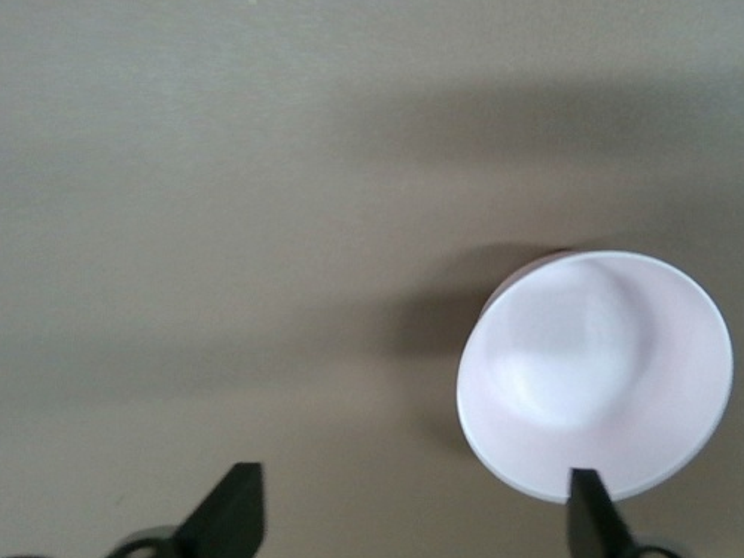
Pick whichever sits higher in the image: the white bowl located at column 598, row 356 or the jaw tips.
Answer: the white bowl located at column 598, row 356
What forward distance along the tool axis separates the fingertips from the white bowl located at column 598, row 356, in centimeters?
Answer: 11.7 centimeters
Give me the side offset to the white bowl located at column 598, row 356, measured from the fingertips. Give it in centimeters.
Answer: 8.1 centimeters to the right
